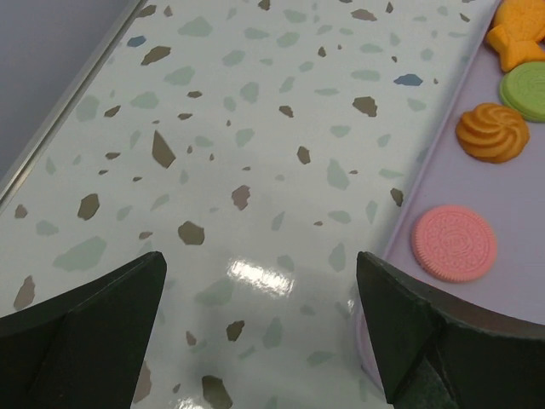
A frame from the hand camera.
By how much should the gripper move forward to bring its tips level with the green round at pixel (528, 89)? about 11.8 cm
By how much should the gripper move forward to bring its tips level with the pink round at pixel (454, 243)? about 2.5 cm
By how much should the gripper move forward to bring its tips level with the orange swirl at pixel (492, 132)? about 8.3 cm
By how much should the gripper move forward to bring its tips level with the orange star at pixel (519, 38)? about 15.2 cm
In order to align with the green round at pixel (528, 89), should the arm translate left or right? right
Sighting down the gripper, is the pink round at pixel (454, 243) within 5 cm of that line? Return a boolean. false
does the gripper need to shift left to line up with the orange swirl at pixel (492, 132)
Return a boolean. false
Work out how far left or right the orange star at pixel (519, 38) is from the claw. 17.4 cm to the right
